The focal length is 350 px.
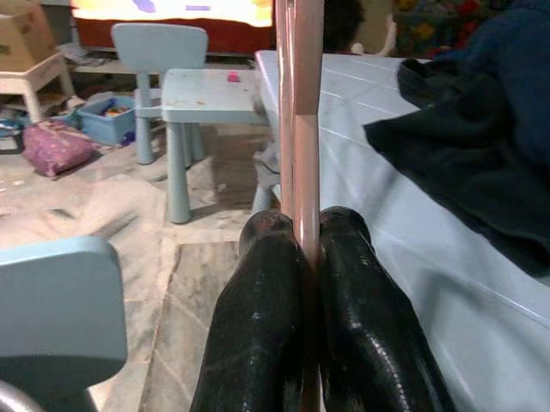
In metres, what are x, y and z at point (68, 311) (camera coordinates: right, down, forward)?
(-0.194, 0.098, 0.318)

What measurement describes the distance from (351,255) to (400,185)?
0.184 meters

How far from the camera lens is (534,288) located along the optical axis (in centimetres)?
16.4

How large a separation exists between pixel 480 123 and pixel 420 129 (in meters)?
0.040

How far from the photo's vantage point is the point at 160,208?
1355mm

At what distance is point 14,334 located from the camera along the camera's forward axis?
0.999 feet

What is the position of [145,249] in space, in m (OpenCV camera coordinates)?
(-0.449, 0.149, 1.176)

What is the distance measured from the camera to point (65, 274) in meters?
0.303

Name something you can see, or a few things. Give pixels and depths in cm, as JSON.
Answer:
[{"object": "pink rod", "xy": [305, 129], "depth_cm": 8.9}]

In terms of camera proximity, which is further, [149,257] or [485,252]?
[149,257]

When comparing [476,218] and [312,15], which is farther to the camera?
[476,218]

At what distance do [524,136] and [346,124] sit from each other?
5.74 inches

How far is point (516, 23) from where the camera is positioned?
0.793ft

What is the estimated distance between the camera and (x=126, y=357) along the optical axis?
372 millimetres

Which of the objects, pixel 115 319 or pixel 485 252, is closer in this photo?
pixel 485 252

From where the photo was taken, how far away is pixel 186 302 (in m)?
1.023

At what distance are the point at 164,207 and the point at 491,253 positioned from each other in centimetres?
130.4

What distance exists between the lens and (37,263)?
11.37 inches
